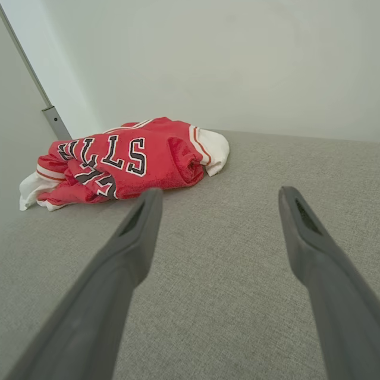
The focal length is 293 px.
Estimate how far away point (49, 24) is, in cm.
102.2
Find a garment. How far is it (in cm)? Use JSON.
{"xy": [124, 163], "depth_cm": 35.6}
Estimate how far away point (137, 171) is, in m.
0.347
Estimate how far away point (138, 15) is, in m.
0.755
